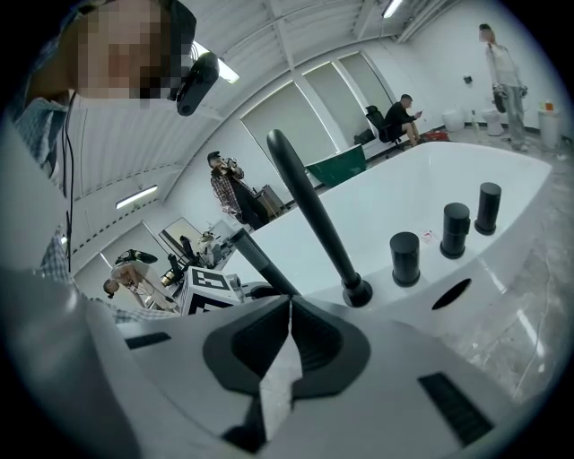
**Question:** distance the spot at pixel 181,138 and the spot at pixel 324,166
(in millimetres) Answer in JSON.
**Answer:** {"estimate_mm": 3251}

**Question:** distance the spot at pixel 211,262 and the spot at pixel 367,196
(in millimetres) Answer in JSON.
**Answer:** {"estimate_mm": 3616}

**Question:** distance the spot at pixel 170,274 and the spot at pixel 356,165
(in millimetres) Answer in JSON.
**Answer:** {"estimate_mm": 5498}

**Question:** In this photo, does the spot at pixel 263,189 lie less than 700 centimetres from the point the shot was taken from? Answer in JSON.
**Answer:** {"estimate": true}

